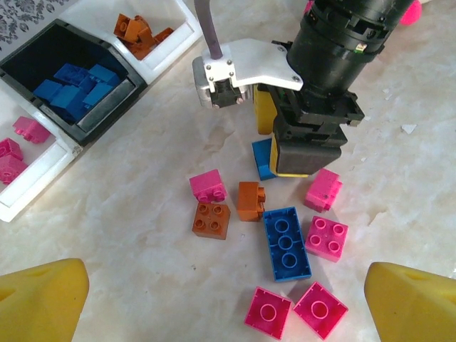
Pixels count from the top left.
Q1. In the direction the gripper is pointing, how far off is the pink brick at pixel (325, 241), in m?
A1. Looks like 0.129 m.

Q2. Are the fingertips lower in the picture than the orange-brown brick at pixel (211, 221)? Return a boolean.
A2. True.

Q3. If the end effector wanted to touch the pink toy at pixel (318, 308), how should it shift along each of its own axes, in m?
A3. Using the gripper's own axes, the move from the fingertips to the pink toy at pixel (318, 308) is 0.076 m to the right, 0.126 m down and 0.086 m forward.

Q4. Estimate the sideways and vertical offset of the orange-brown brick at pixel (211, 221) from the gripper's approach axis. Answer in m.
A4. To center the orange-brown brick at pixel (211, 221) on the tool axis, the gripper moves 0.014 m to the left and 0.095 m down.

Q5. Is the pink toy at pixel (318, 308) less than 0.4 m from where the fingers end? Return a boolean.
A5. true

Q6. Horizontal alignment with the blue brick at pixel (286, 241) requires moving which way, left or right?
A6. Right, I think.

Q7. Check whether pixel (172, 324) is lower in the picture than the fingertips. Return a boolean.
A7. True.

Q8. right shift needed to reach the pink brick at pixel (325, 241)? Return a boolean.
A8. true

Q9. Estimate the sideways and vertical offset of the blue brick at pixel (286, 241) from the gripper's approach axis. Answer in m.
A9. To line the gripper up with the blue brick at pixel (286, 241) in its own frame, it should move 0.056 m to the right and 0.099 m down.

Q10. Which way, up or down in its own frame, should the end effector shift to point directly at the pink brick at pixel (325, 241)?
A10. In gripper coordinates, the vertical direction toward the pink brick at pixel (325, 241) is down.

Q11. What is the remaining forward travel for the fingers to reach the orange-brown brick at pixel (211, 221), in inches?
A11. Looks like 6.4 in.

